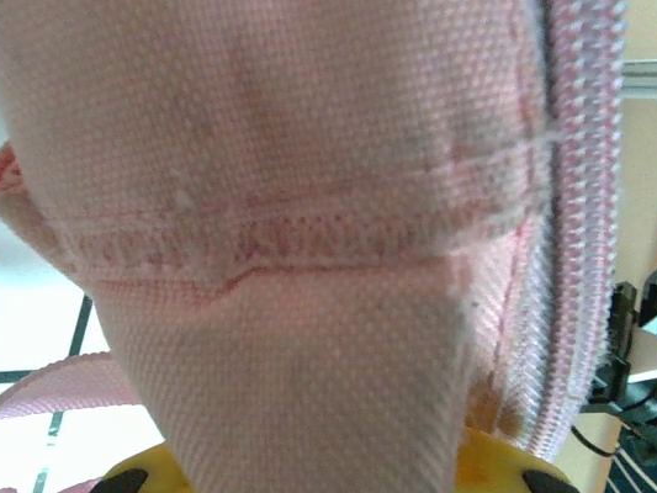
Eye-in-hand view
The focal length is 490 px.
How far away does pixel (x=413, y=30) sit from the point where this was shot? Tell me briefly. Approximately 0.049 meters.
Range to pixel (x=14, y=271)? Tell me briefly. I'd say 0.143 meters.
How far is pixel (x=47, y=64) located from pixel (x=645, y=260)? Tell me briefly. roughly 0.820 meters
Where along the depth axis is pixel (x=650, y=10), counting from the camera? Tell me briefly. Maybe 0.596 meters.
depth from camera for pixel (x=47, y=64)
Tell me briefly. It's roughly 0.054 meters from the lens.
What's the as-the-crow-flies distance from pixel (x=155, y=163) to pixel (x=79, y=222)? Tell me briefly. About 0.014 meters apart.
